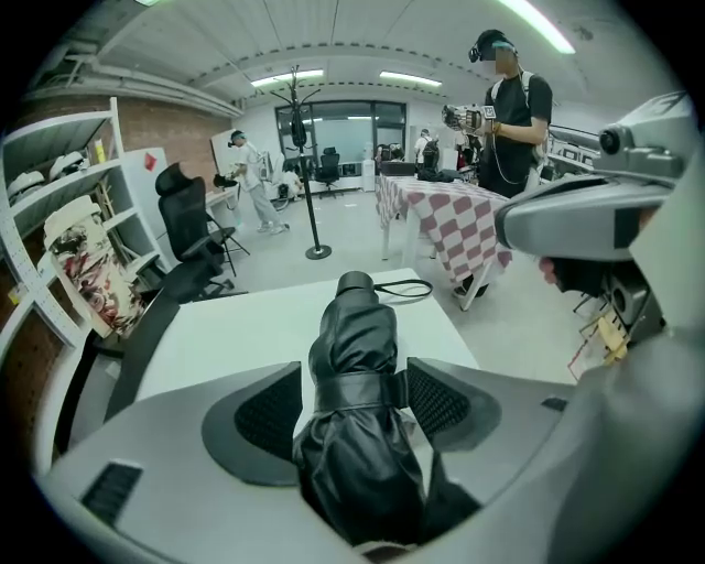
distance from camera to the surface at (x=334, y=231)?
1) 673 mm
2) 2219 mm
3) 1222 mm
2)
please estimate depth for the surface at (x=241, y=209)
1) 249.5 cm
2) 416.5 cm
1)
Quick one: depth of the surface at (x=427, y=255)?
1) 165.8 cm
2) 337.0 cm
1)
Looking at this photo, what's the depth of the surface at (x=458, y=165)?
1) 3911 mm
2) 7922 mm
1)
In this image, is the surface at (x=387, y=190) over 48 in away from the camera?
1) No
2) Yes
1)
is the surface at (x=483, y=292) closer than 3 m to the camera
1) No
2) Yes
2)
